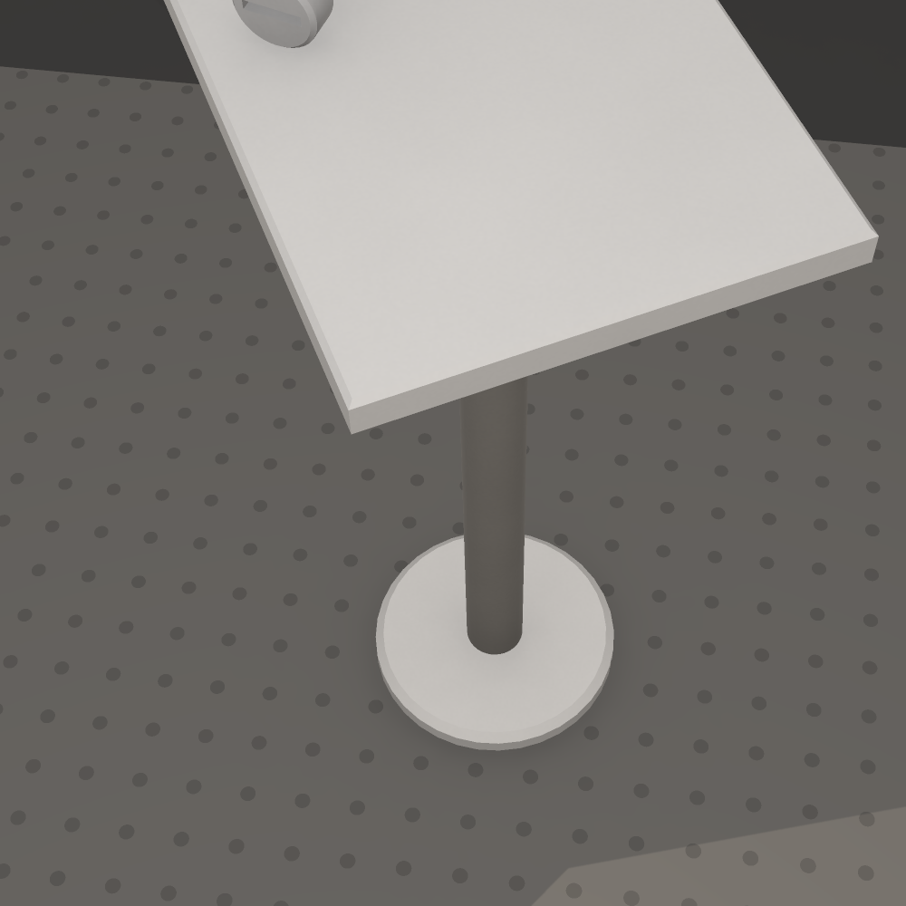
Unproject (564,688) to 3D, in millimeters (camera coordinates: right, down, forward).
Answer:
(27, 56, 428)

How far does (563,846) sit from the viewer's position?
415 millimetres

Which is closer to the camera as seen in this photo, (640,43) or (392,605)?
(640,43)

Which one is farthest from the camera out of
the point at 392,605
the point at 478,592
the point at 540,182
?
the point at 392,605

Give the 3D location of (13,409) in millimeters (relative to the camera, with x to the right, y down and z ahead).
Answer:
(-120, -12, 486)

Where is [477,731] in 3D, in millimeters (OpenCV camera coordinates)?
(6, 66, 423)

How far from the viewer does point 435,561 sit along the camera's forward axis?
1.471 ft

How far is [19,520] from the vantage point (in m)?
0.467

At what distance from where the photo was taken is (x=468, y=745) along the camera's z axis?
1.397 feet

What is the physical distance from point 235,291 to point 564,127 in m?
0.243

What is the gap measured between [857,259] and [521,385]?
0.091 metres

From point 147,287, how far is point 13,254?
42 millimetres

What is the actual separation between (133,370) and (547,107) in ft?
0.783

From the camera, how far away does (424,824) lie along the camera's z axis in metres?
0.419

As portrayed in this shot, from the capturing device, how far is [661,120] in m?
0.278

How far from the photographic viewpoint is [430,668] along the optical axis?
43.2 cm

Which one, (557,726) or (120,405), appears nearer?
(557,726)

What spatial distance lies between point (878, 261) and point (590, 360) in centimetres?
9.0

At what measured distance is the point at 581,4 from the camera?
0.292 meters

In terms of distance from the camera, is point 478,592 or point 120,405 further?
point 120,405

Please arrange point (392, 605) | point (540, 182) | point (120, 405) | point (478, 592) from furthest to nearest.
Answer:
point (120, 405) > point (392, 605) > point (478, 592) > point (540, 182)

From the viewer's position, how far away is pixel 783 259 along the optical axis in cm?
26.2

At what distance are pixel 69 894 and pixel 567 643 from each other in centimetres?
13.1
